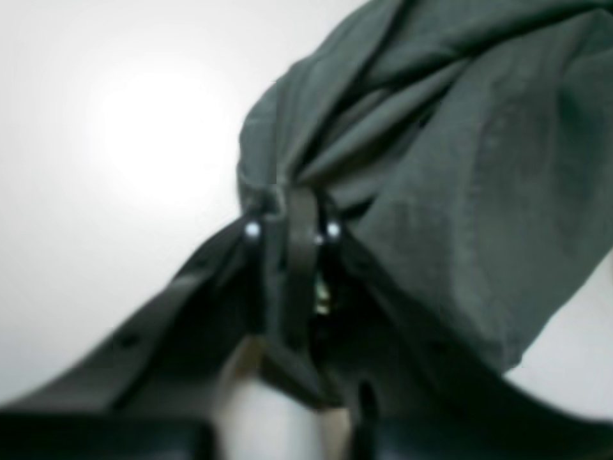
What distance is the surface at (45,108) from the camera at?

12.2 cm

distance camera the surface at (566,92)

15.3 cm

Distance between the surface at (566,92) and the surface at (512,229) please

6.6 cm

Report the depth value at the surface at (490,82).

14.3 cm

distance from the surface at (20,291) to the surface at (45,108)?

6.7 cm

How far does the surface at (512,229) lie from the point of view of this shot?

14.2 cm

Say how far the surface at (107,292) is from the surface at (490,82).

16.5 cm

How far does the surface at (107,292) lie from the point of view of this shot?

11.5 cm

